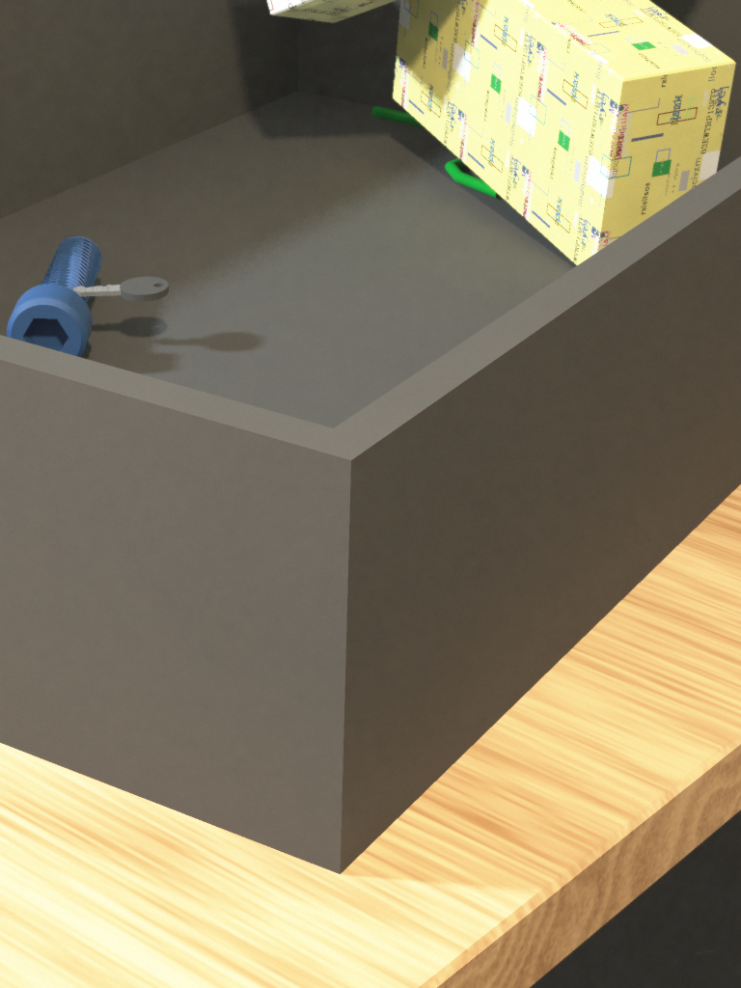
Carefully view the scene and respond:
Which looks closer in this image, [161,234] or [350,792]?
[350,792]

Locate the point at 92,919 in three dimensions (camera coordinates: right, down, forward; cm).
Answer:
(-7.0, 10.7, 54.8)

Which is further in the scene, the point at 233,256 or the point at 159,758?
the point at 233,256

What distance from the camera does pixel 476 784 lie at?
0.606 m

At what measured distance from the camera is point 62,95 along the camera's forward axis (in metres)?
1.014

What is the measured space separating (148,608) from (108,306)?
14.14 inches

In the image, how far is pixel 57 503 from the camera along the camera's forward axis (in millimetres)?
570

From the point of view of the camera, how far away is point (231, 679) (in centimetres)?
56.1

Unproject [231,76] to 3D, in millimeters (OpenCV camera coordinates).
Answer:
(-72, -217, 1132)

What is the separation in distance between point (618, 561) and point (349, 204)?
384 millimetres

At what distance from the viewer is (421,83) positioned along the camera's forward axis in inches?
41.34

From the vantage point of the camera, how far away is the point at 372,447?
0.522m

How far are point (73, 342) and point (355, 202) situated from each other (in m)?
0.237

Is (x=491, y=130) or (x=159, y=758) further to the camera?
(x=491, y=130)

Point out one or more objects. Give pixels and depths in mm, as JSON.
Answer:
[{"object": "bolt", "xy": [58, 301], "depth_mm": 830}]

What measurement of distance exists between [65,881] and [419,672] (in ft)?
0.351

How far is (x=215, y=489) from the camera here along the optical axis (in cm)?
53.9

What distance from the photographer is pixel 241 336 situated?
2.892 ft
